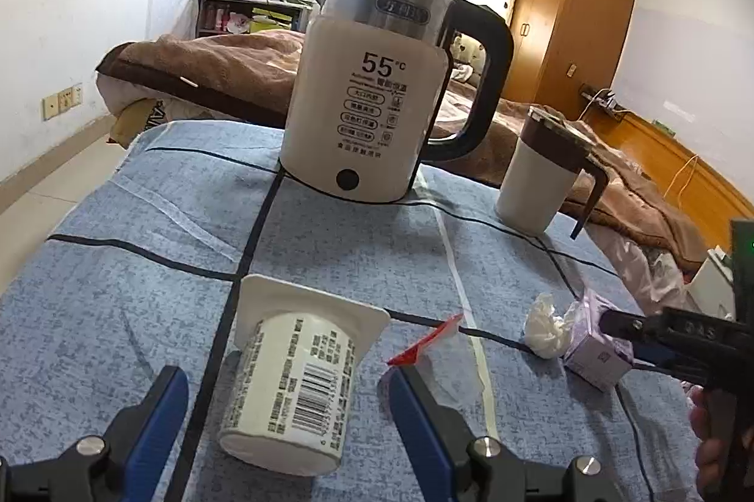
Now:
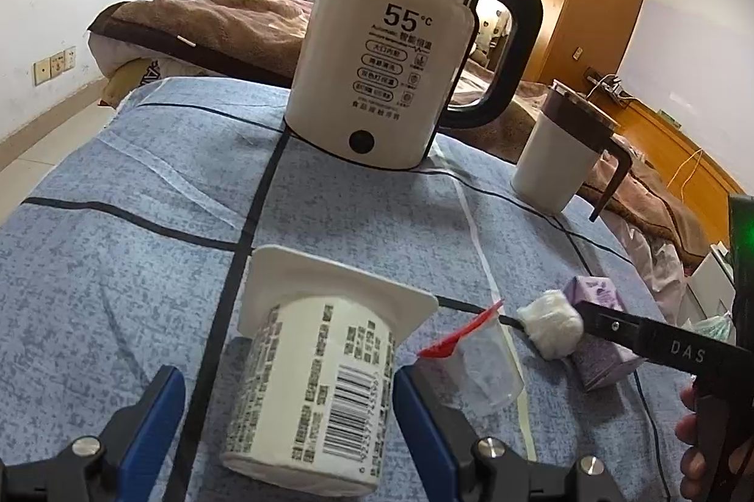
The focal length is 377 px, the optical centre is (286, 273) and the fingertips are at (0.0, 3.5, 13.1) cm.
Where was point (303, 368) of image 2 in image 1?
[278, 365]
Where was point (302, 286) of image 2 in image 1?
[280, 305]
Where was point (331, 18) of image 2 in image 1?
[316, 67]
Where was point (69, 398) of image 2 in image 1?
[97, 398]
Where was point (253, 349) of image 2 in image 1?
[243, 354]
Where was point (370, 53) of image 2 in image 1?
[352, 99]
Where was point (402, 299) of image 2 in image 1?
[361, 315]
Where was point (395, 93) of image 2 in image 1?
[375, 133]
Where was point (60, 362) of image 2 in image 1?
[89, 370]
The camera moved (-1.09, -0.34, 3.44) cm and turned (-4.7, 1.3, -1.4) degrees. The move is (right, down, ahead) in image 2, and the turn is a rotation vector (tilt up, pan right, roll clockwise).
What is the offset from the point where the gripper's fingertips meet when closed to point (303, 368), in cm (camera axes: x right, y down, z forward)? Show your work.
Same point in image 1: (278, 365)
Lens distortion: small
Without the rotation = (278, 365) rotated by (4.7, -1.3, 1.4) degrees = (268, 333)
Shift in x = 268 − 303 = -35 px
Pixels from centre = 268 − 286 = -18 px
Depth = (focal length × move right − pixels from centre × move ahead) / shift = (377 × (-1.09) − (-18) × 3.44) / (-35) = (-410.93 − (-61.92)) / (-35) = -349.01 / (-35) = 10.0 cm
Right of the camera = (x − centre x) × depth / focal length = (303 − 286) × 10.0 / 377 = 0.5 cm
Down from the camera = (y − centre y) × depth / focal length = (368 − 273) × 10.0 / 377 = 2.5 cm
From the fingertips = (right, down, depth) − fingertips = (0.5, 2.5, 10.0) − (0.0, 3.5, 13.1) = (0.5, -1.0, -3.1) cm
Between the fingers? maybe
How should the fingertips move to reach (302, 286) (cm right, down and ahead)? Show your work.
Same point in image 1: (280, 305)
Lens distortion: small
Without the rotation = (280, 305) rotated by (4.7, -1.3, 1.4) degrees = (271, 274)
Shift in x = 271 − 302 = -31 px
Pixels from centre = 271 − 286 = -15 px
Depth = (focal length × move right − pixels from centre × move ahead) / shift = (377 × (-1.09) − (-15) × 3.44) / (-31) = (-410.93 − (-51.6)) / (-31) = -359.33 / (-31) = 11.6 cm
Right of the camera = (x − centre x) × depth / focal length = (302 − 286) × 11.6 / 377 = 0.5 cm
Down from the camera = (y − centre y) × depth / focal length = (286 − 273) × 11.6 / 377 = 0.4 cm
From the fingertips = (right, down, depth) − fingertips = (0.5, 0.4, 11.6) − (0.0, 3.5, 13.1) = (0.5, -3.1, -1.5) cm
Between the fingers? no
